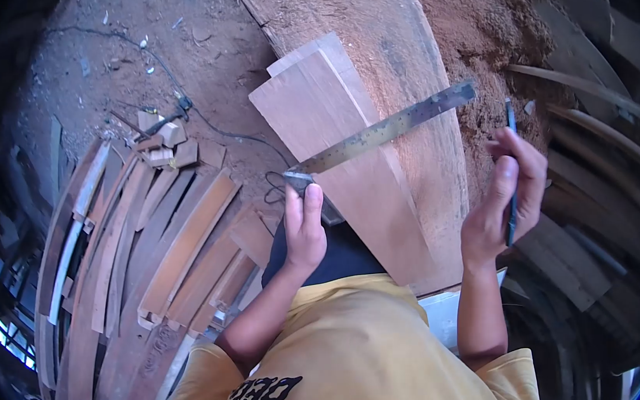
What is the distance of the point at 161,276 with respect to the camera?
0.926m

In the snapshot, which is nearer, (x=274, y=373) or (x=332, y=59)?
(x=274, y=373)

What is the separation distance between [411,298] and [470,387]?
0.335 m

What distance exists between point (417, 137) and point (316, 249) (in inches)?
8.65

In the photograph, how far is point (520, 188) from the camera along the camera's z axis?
0.162 metres

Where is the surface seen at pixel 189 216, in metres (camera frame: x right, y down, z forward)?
(-0.651, 0.081, 1.066)

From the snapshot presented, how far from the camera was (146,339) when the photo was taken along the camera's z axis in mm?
814

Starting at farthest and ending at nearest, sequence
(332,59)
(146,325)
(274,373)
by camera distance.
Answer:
(146,325) → (332,59) → (274,373)

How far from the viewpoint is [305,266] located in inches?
12.94

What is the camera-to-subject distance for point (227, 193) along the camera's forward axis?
1.178m

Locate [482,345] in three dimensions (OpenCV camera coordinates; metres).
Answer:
(0.252, 0.226, 0.257)

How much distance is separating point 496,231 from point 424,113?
14.6 cm

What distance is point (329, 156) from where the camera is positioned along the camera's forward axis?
27.6 cm

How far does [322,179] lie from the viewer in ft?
0.987

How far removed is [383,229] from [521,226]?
217mm

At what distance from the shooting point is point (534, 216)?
156mm

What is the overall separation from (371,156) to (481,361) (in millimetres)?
382

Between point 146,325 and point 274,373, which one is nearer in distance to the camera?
point 274,373

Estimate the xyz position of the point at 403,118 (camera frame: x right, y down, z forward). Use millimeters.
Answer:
(90, -89, 241)

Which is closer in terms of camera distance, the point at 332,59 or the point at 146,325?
the point at 332,59

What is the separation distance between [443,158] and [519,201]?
19.6cm

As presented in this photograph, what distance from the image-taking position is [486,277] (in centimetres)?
22.8

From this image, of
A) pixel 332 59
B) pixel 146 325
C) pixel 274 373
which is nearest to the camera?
pixel 274 373
